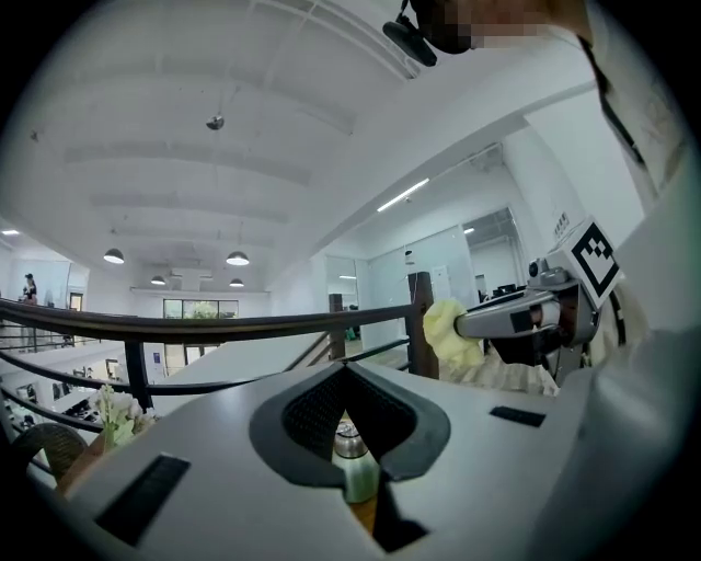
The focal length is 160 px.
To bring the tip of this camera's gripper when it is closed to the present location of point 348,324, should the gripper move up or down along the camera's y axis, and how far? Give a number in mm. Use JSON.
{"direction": "down", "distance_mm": 169}

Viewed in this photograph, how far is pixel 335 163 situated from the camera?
2518 millimetres

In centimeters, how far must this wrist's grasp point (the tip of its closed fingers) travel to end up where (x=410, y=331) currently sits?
118.4

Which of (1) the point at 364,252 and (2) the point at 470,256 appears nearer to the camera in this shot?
(2) the point at 470,256

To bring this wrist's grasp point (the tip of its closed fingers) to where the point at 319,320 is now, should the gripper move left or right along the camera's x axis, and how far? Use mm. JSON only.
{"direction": "left", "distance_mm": 149}

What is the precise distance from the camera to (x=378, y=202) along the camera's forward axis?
6.181 feet

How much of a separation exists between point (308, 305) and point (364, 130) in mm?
3552

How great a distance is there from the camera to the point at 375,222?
470.0 cm

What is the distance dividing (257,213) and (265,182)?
1.140 metres

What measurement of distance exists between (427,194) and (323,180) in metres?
2.393

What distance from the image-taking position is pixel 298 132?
212.5 cm

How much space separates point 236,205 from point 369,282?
13.599 ft

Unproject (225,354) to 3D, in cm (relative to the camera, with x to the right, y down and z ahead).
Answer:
(-156.4, 91.4, 166.9)

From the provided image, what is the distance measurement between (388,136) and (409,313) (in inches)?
79.67

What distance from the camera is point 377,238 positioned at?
15.201ft

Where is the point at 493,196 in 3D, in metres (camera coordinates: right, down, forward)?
(2.756, -1.639, 2.435)

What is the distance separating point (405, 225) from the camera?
3921 millimetres

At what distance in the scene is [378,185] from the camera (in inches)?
68.06

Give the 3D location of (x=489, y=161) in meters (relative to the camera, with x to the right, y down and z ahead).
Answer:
(2.782, -2.417, 2.340)

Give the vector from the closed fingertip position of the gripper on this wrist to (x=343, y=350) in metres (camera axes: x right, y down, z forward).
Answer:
(-0.132, 1.023, 2.355)

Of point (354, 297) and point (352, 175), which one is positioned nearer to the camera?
point (352, 175)

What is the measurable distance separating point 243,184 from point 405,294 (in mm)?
4458

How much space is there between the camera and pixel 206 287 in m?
5.093

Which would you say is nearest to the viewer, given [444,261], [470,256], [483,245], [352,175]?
[352,175]

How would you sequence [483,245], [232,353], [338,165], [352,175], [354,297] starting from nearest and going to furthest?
[232,353] → [352,175] → [338,165] → [354,297] → [483,245]

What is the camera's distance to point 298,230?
12.197 feet

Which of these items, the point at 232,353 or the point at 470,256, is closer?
the point at 232,353
